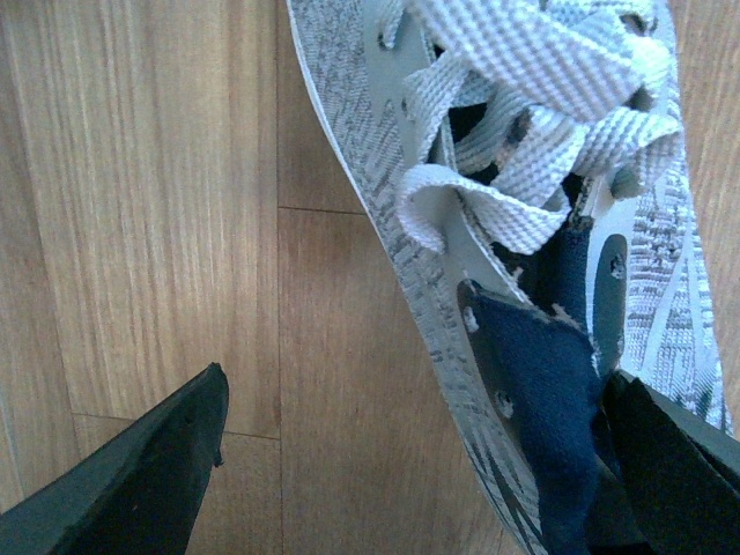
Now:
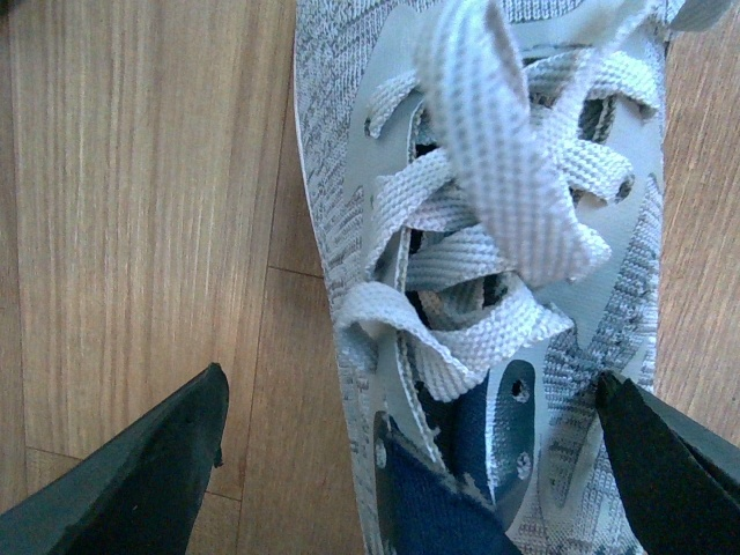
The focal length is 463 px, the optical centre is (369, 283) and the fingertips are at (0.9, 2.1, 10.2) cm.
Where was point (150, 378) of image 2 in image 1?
[180, 332]
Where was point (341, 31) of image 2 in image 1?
out of view
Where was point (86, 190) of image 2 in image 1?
[94, 155]
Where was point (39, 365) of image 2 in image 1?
[74, 334]
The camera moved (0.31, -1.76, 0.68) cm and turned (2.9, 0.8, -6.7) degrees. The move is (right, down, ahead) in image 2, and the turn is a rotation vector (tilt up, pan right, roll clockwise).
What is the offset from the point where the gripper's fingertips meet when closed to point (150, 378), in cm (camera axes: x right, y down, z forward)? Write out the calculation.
Same point in image 1: (180, 332)
Lens distortion: small
Corrected for the turn = (180, 332) rotated by (-2.9, -0.8, 6.7) degrees = (166, 333)
Parallax in y = 333 − 378 = -45 px
Pixels from centre = 333 − 283 = 50 px
Depth = (focal length × move down − pixels from centre × move ahead) ÷ parallax = (463 × (-1.76) − 50 × 0.68) ÷ (-45) = (-814.88 − 34) ÷ (-45) = -848.88 ÷ (-45) = 18.9 cm
Right of the camera = (x − centre x) × depth ÷ focal length = (150 − 369) × 18.9 ÷ 463 = -8.9 cm
Down from the camera = (y − centre y) × depth ÷ focal length = (378 − 283) × 18.9 ÷ 463 = 3.9 cm
Offset = (right, down, depth) − fingertips = (-8.9, 3.9, 18.9) − (0.9, 2.1, 10.2) = (-9.8, 1.8, 8.7) cm
Is that point where the fingertips would close? no
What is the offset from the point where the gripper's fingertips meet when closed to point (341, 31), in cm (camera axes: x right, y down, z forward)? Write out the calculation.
Same point in image 1: out of view, so can't triangulate
Depth ≈ 9.8 cm
Right of the camera = (x − centre x) × depth ÷ focal length = (341 − 369) × 9.8 ÷ 463 = -0.6 cm
Down from the camera = (y − centre y) × depth ÷ focal length = (31 − 283) × 9.8 ÷ 463 = -5.3 cm
Offset = (right, down, depth) − fingertips = (-0.6, -5.3, 9.8) − (0.9, 2.1, 10.2) = (-1.5, -7.4, -0.4) cm
Is that point where the fingertips would close? no
